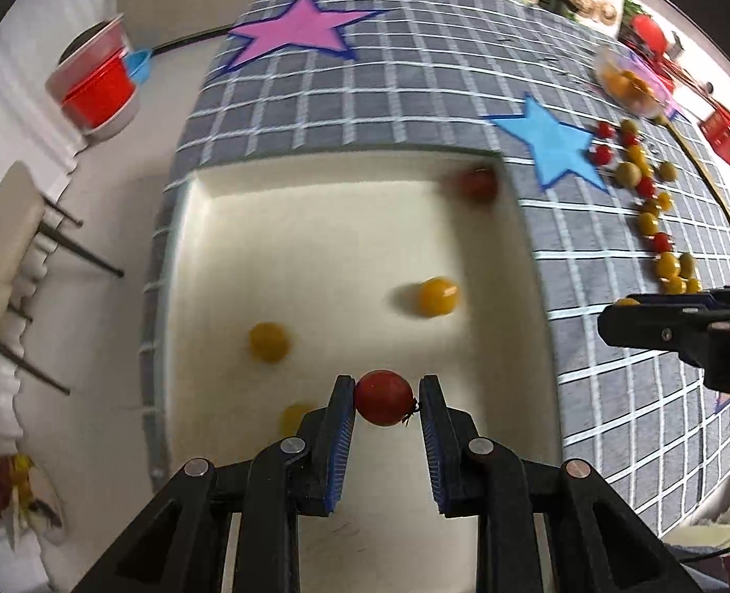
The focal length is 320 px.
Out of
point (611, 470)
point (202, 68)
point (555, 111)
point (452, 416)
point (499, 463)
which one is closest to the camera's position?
point (499, 463)

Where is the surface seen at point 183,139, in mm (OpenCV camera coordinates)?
(-164, -139, 228)

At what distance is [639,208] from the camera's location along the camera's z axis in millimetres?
212

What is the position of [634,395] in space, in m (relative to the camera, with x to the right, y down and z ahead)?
(0.196, 0.072, 0.165)

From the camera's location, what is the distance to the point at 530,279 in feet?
0.539

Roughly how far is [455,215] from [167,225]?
0.207 meters

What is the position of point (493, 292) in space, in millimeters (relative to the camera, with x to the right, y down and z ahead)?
(78, -3, 186)

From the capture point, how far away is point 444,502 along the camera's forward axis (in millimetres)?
65

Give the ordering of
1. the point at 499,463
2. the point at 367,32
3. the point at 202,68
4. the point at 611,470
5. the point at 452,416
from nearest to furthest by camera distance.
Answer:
the point at 499,463 → the point at 452,416 → the point at 611,470 → the point at 367,32 → the point at 202,68

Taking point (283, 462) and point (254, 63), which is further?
point (254, 63)

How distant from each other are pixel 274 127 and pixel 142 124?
1284 mm

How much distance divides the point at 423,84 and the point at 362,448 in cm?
29.4

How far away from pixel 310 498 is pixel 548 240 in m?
0.216

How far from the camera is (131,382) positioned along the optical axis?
682 millimetres

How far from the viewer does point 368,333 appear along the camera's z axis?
0.584 ft

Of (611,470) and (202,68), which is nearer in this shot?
(611,470)

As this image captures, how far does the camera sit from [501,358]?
0.174 meters

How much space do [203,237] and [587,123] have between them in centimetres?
37.5

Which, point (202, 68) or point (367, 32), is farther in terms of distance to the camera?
point (202, 68)

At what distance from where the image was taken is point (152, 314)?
0.184 metres

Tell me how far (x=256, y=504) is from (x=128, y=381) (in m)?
0.907

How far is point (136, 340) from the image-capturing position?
2.346ft

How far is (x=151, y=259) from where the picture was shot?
0.640ft
